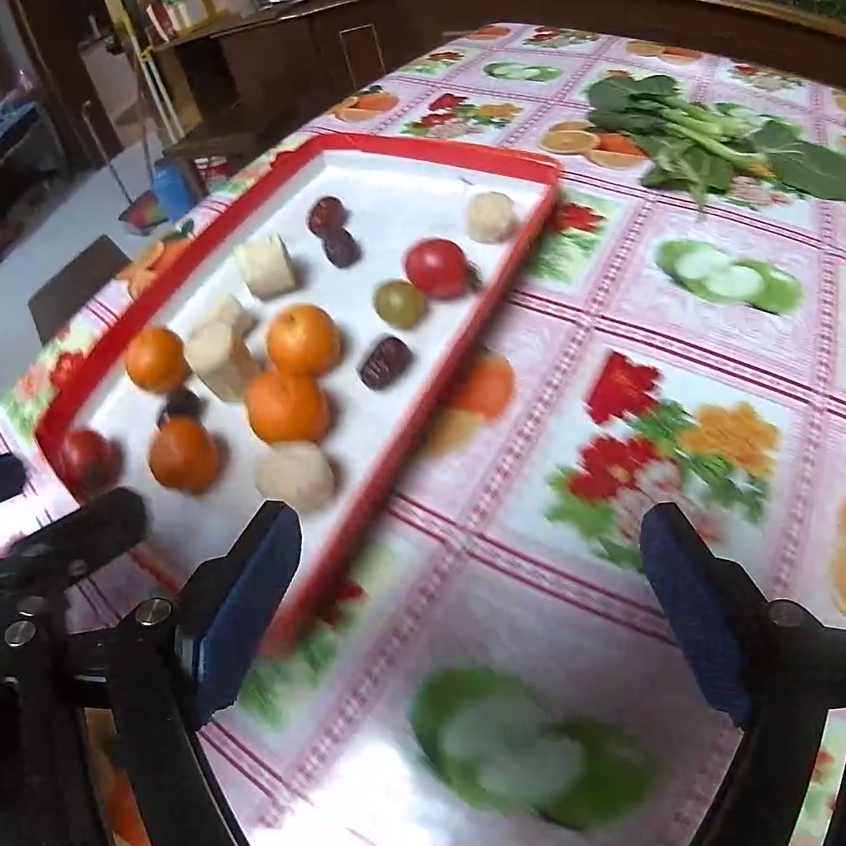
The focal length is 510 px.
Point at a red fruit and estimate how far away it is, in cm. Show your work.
Pixel: (434, 263)
Edges: (405, 269), (469, 269)
Apparent span = 469 − 405 = 64 px
True span ≈ 3.2 cm
Distance from the camera = focal length × true span ÷ apparent span = 510 × 3.2 ÷ 64 = 25.5 cm
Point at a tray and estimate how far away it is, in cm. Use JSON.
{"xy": [406, 191], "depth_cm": 33.4}
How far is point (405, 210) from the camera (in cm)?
31.9
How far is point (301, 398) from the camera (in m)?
0.20
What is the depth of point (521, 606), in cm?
16.8
